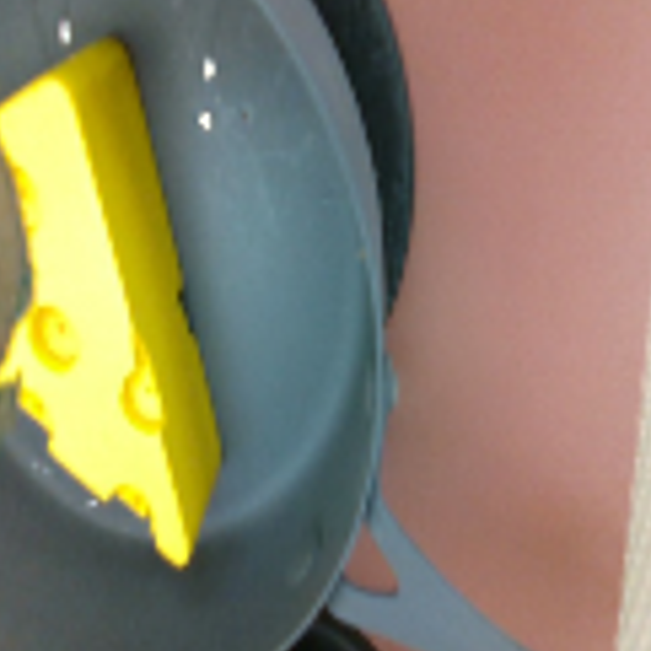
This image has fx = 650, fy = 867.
Question: For my depth test, please say which of the surface at (169, 121) and the surface at (384, 610) is the farther object.
A: the surface at (384, 610)
B: the surface at (169, 121)
Answer: A

Question: Determine the distance from the pan handle at (454, 594) to the surface at (180, 174).
A: 143 millimetres
B: 266 millimetres
C: 77 millimetres
D: 495 millimetres
Answer: A

Question: How far is the pan handle at (454, 594) from where the picture was taken?
A: 233 millimetres
B: 25 millimetres
C: 110 millimetres
D: 52 millimetres
Answer: A

Question: Tell me: the surface at (212, 190) or the surface at (508, 632), which is nearer the camera?
A: the surface at (508, 632)
B: the surface at (212, 190)
Answer: B

